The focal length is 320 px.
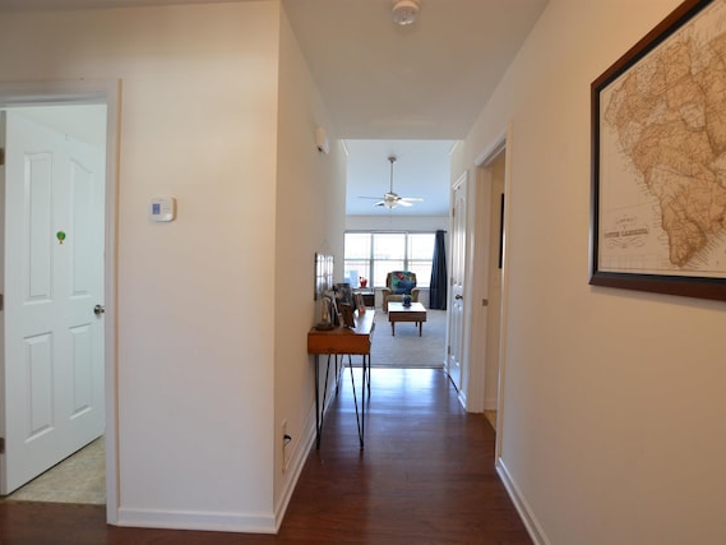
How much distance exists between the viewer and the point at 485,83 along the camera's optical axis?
2.06 metres

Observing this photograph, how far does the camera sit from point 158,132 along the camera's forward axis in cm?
155

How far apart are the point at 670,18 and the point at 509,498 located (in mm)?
2117

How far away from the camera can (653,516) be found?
2.64ft

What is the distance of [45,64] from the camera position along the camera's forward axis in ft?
5.28

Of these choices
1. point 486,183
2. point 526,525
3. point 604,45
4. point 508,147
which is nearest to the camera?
point 604,45

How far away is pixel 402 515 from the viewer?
1.63m

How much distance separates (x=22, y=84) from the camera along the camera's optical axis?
1610mm

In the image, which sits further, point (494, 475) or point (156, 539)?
point (494, 475)

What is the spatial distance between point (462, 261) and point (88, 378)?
3.08 meters

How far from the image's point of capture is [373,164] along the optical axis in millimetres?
5122

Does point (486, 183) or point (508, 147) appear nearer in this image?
point (508, 147)

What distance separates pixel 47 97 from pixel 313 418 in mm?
2331

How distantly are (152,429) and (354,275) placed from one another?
7.36 meters

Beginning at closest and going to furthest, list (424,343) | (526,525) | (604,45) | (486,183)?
(604,45)
(526,525)
(486,183)
(424,343)

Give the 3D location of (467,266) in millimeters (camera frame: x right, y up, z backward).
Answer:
(983, 60, -2890)

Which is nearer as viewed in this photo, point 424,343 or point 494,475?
point 494,475

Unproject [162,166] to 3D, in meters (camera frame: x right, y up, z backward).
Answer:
(-0.92, 0.49, -1.55)

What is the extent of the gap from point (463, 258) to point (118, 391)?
2669 mm

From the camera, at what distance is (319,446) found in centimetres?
224

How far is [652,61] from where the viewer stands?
815 millimetres

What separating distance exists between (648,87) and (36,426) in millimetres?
3230

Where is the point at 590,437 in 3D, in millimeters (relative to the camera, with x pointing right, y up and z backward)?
(802, -577, -1069)
